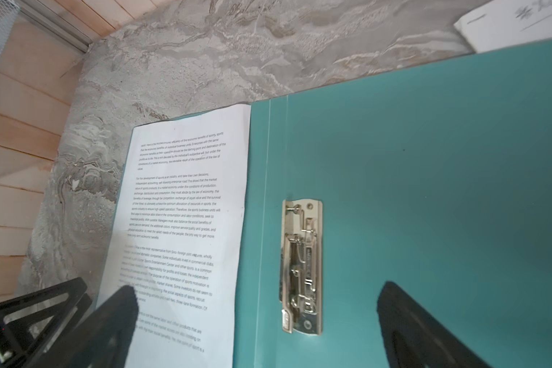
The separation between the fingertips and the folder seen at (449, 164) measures 17.4 cm.
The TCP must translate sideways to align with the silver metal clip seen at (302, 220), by 4.6 cm to the right.
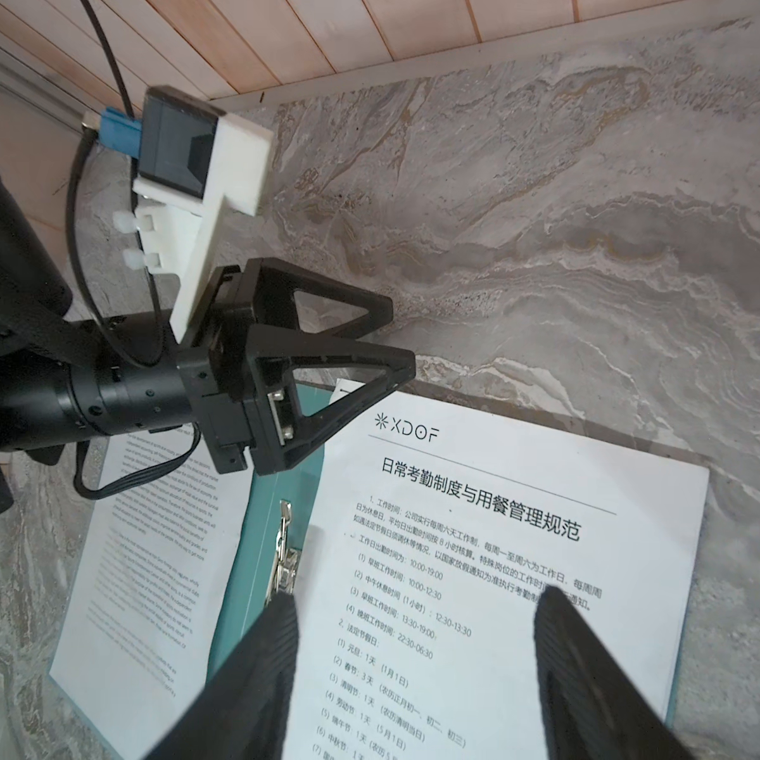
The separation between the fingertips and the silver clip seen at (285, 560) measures 22.5 cm.
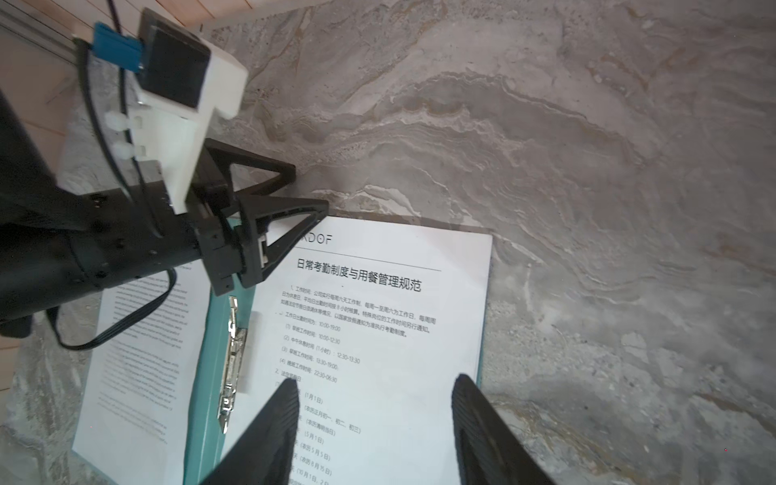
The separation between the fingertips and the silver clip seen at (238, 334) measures 22.6 cm.
